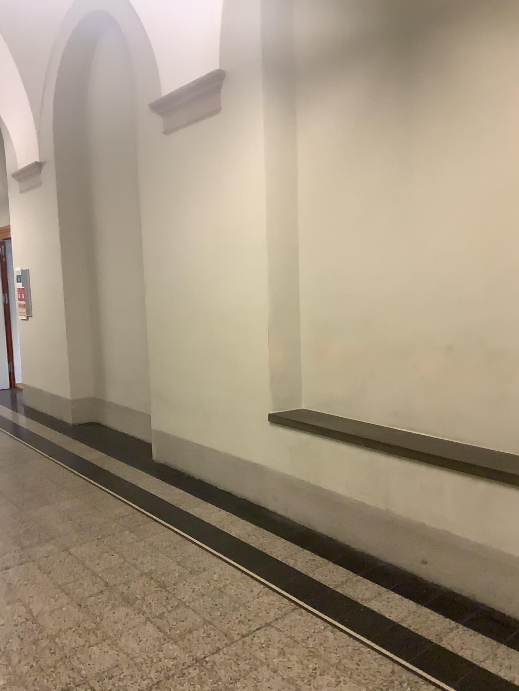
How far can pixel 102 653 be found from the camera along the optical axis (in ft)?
8.06

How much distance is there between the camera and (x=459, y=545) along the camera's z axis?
2.86m

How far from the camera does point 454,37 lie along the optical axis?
2.92 metres

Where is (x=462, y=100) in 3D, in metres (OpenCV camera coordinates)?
(1.04, -1.21, 2.91)

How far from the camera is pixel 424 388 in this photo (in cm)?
327

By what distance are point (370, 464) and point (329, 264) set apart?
1.30 m

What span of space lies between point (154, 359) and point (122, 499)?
124 cm

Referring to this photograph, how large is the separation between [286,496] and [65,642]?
5.64ft

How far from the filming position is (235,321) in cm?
412

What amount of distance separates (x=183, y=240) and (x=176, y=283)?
369 mm

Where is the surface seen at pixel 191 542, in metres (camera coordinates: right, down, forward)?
(-0.41, 1.25, 3.50)

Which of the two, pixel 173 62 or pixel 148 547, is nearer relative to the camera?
pixel 148 547

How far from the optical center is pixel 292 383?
4051 millimetres

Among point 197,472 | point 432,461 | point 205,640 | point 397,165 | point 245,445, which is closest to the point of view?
point 205,640

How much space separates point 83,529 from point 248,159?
2684 mm

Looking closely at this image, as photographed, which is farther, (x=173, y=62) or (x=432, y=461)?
(x=173, y=62)

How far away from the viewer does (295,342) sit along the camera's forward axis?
13.2 feet

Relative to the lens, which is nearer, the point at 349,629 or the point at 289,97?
the point at 349,629

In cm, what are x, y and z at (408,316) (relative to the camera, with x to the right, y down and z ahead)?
(86, -13, 330)

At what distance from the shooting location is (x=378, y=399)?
11.6 feet

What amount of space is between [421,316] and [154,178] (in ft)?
8.87

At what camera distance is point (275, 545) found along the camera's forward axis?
3436mm

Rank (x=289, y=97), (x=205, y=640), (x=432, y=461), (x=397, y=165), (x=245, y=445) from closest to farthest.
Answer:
1. (x=205, y=640)
2. (x=432, y=461)
3. (x=397, y=165)
4. (x=289, y=97)
5. (x=245, y=445)
